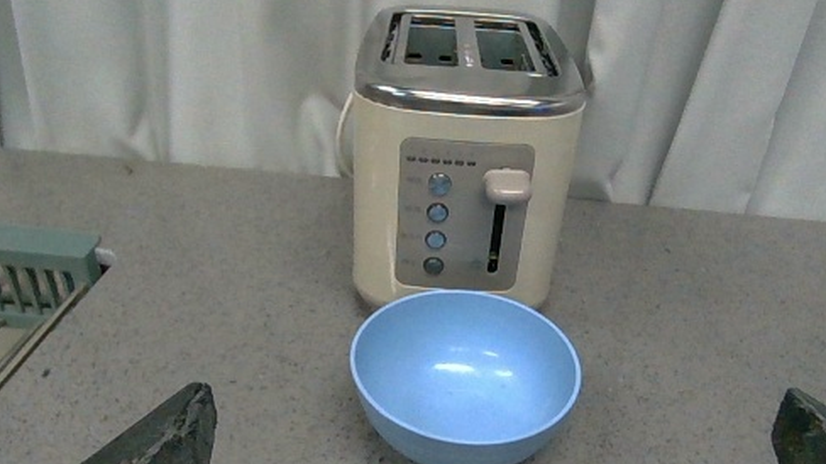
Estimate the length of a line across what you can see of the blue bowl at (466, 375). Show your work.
Real span ≈ 13.0 cm
Edge pixels: (356, 381), (579, 381)
Span in pixels = 579 - 356 = 223 px
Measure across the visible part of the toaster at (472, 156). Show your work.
Real span ≈ 14.4 cm
Edge pixels: (353, 155), (572, 157)
Span in pixels = sqrt((572 - 353)^2 + (157 - 155)^2) = 219 px
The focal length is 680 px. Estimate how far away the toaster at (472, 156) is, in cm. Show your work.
Depth = focal length * real span / span in pixels = 680 * 14.4 / 219 = 44.7 cm
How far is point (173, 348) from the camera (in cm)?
48.2
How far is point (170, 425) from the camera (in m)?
0.085
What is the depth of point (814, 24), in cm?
60.9
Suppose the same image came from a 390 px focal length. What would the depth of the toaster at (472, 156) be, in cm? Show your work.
Depth = focal length * real span / span in pixels = 390 * 14.4 / 219 = 25.6 cm
